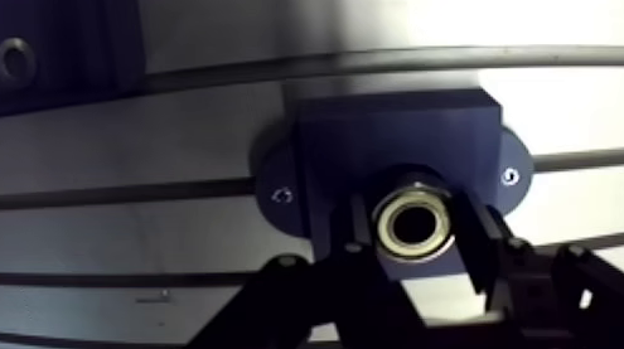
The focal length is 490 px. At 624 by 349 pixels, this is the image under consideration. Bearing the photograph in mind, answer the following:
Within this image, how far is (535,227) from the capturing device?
216 mm

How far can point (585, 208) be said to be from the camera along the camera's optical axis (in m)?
0.212

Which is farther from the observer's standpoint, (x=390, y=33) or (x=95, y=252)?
(x=95, y=252)

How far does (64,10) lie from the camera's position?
16.7cm

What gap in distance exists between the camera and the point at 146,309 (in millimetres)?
242

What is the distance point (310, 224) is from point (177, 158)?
0.065 meters

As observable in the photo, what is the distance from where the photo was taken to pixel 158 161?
204mm

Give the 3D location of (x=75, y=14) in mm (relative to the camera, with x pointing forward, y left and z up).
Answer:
(167, 94, 62)

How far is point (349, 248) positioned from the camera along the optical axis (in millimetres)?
134

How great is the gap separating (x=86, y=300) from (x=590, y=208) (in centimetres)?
27.1

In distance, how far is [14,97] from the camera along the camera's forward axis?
0.181 m

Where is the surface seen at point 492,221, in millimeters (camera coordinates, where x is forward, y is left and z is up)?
(151, -59, -15)

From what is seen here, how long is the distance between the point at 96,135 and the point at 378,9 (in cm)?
13.1

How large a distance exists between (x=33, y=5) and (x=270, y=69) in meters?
0.105

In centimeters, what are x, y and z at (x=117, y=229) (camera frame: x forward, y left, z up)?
(22.0, 9.4, -2.7)

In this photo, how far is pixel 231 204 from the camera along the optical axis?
0.699 ft

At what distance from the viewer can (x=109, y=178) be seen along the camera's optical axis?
20.7cm

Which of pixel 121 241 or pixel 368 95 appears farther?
pixel 121 241

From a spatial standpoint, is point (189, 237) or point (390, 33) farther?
point (189, 237)

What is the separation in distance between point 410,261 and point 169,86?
12.0cm
